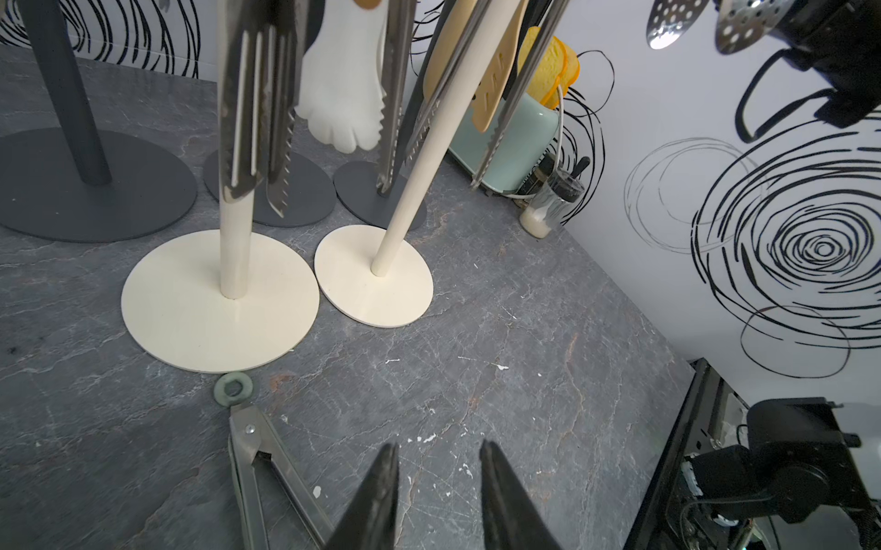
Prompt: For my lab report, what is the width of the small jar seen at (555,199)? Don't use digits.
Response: six centimetres

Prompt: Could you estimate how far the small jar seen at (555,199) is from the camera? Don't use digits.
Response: fifty-five centimetres

